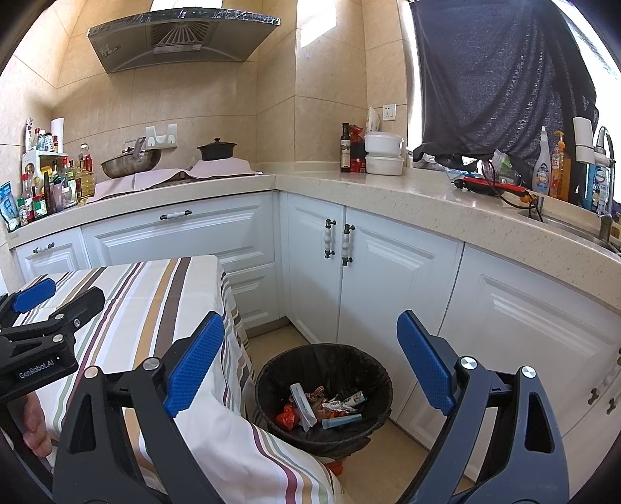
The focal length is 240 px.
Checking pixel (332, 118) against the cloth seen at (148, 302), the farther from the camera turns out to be pixel (332, 118).
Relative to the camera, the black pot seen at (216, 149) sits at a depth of 0.981 metres.
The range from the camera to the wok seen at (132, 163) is 0.725 metres.
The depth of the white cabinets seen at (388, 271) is 0.551 metres.
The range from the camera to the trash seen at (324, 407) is 0.456 metres.
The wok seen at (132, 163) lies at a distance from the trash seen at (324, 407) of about 1.071 metres.
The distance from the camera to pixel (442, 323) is 0.438 metres.
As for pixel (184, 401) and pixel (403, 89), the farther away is pixel (403, 89).
